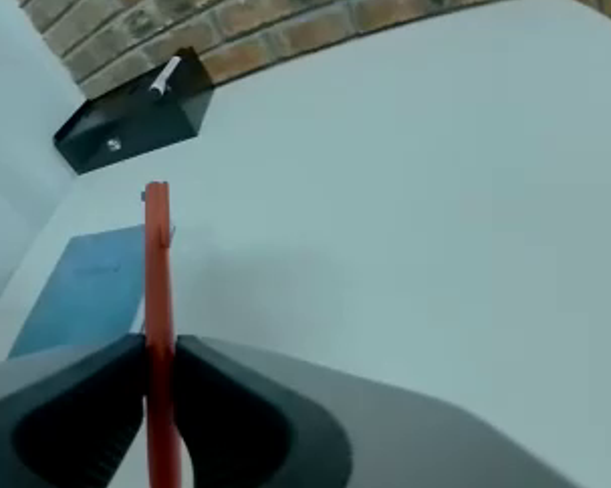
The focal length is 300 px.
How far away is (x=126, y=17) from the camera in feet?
1.058

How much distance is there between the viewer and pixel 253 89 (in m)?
0.394

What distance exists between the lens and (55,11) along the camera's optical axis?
28.2cm

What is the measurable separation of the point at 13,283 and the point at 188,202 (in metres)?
0.263

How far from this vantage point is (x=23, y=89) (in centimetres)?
29.4

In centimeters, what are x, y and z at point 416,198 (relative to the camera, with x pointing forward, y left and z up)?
(22.1, -7.6, 2.9)

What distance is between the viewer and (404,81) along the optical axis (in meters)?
0.306

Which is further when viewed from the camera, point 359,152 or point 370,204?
point 359,152

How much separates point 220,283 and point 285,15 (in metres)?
0.374

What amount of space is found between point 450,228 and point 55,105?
56.7 cm

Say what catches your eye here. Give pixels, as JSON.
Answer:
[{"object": "pen", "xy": [158, 291]}]

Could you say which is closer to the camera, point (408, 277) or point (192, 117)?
point (408, 277)

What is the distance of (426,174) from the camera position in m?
0.230

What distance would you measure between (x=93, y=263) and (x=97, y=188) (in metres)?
0.169

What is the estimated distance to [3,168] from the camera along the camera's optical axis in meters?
0.283

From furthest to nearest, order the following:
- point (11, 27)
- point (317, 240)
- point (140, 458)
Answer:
point (11, 27), point (317, 240), point (140, 458)

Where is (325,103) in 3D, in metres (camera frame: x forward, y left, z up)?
(0.320, -0.029, 0.146)

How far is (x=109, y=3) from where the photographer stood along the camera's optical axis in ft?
0.981
